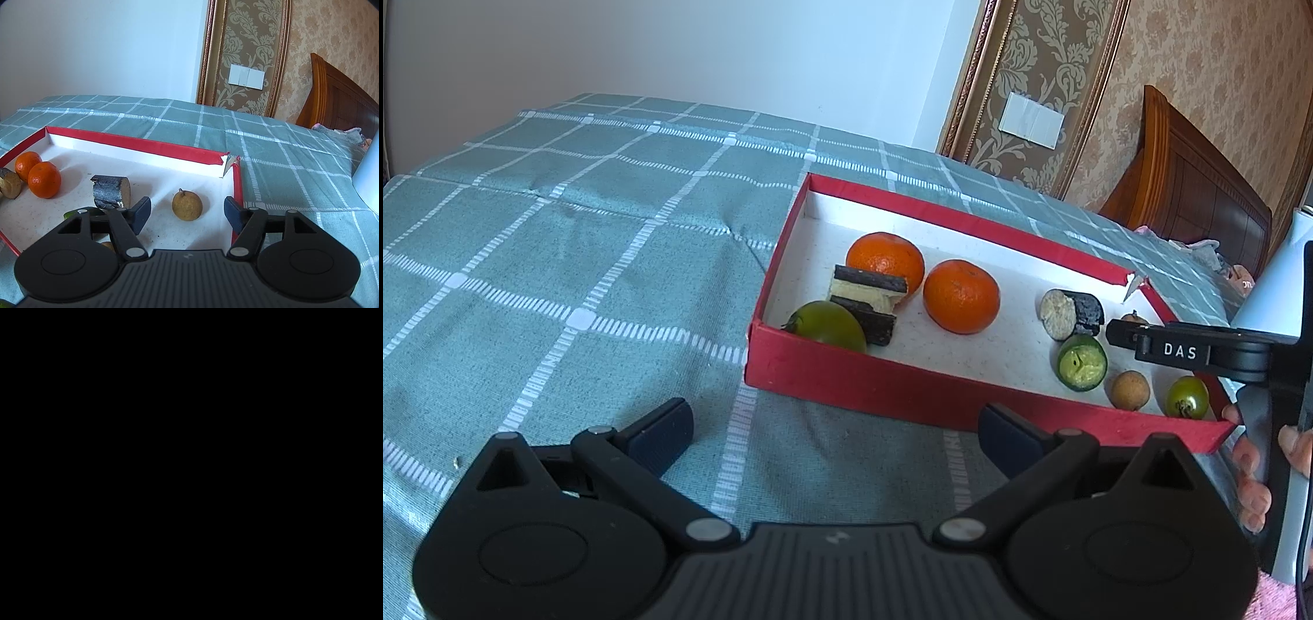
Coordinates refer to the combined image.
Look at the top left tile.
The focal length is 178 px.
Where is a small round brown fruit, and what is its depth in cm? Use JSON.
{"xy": [187, 205], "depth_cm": 15.7}
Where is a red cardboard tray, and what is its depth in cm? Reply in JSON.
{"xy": [146, 146], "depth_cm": 22.7}
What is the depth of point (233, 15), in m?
0.536
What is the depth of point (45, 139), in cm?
23.8
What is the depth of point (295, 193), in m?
0.219
